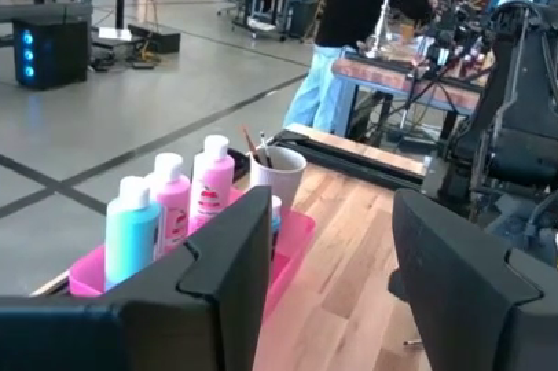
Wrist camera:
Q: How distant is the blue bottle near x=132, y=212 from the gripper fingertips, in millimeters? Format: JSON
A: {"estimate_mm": 349}
